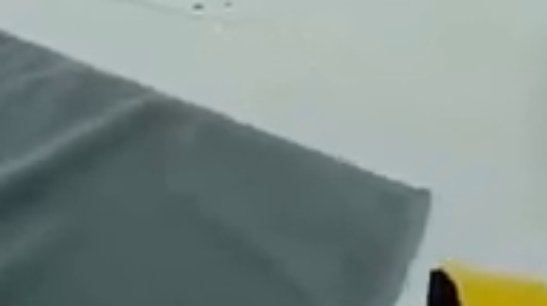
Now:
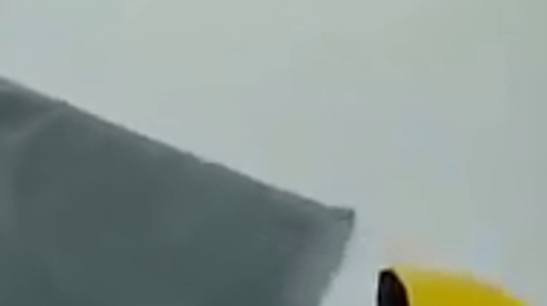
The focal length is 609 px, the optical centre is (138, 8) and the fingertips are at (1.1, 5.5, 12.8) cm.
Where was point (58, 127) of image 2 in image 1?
[212, 130]
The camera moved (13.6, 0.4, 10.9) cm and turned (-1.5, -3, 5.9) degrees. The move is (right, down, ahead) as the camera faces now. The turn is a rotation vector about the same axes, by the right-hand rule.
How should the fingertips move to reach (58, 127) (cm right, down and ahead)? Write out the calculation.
In image 1: (212, 130)
Lens distortion: small
Corrected for the turn = (212, 130) rotated by (1.5, 3, -5.9) degrees = (256, 105)
Shift in x = 256 - 58 = 198 px
Pixels from centre = 256 - 138 = 118 px
Depth = (focal length * move right - pixels from centre * move ahead) / shift = (609 * 13.6 - 118 * 10.9) / 198 = (8282.4 - 1286.2) / 198 = 6996.2 / 198 = 35.3 cm
Right of the camera ~ -4.7 cm
Down from the camera ~ 7.1 cm
From the fingertips = (right, down, depth) - fingertips = (-4.7, 7.1, 35.3) - (1.1, 5.5, 12.8) = (-5.8, 1.6, 22.5) cm
Between the fingers? no
